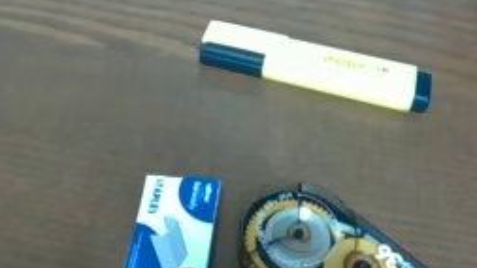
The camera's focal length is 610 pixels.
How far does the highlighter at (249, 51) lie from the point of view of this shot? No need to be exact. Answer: 31 cm
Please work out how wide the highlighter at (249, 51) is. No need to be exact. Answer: 2 cm
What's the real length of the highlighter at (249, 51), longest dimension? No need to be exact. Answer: 12 cm
